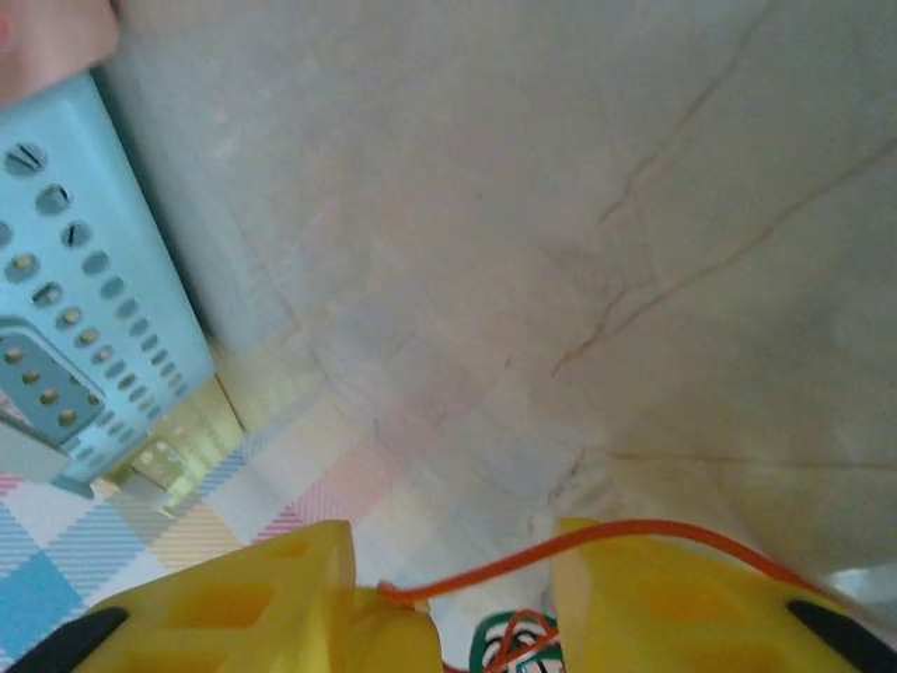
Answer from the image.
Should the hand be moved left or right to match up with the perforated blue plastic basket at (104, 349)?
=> Left
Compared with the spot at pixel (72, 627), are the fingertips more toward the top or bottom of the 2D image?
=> Top
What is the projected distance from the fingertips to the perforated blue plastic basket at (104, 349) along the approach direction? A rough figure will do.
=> 10 centimeters
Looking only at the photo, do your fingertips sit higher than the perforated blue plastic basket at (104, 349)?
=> No
